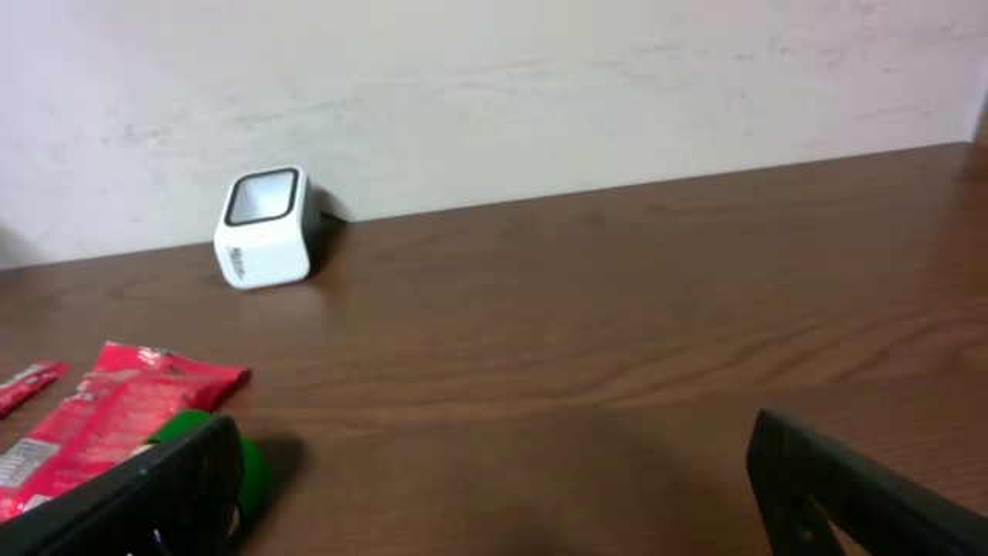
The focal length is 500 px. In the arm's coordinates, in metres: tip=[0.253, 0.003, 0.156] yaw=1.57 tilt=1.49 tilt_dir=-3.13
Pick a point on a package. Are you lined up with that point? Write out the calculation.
Package: at (145, 383)
Going straight down, the gripper lands: below the image
Offset right in the image ≈ -0.260 m
Offset up in the image ≈ 0.193 m
Image right, in the arm's axes = (cos(yaw), sin(yaw)) = (cos(1.57), sin(1.57)) = (0.001, 1.000)
Image up, in the arm's axes = (-sin(yaw), cos(yaw)) = (-1.000, 0.001)
Move = offset right · image right + offset up · image up = -0.260 · (0.001, 1.000) + 0.193 · (-1.000, 0.001) = (-0.193, -0.260) m
Target = tip + move = (0.253, 0.003) + (-0.193, -0.260) = (0.060, -0.257) m
Distance to move = √((-0.193)² + (-0.260)²) = 0.324 m
Lined up (within 0.02 m)? 0.324 ≥ 0.02, so no
